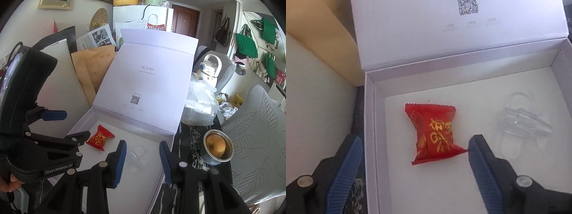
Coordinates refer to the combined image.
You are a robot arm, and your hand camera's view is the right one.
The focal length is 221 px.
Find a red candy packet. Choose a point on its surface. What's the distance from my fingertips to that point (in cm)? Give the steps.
Where the fingertips would meet: at (415, 135), depth ~ 13.1 cm
Red candy packet: at (434, 133), depth ~ 18.1 cm
Ahead = object depth - fingertip depth = 18.1 - 13.1 = 5.0 cm
Right of the fingertips ~ 1.6 cm
Down from the fingertips ~ 1.2 cm
Straight-line distance = sqrt(ahead**2 + right**2 + down**2) = sqrt(5.0**2 + 1.6**2 + 1.2**2) = 5.4 cm
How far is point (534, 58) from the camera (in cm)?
21.7
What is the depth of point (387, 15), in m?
0.196
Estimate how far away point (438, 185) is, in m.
0.176
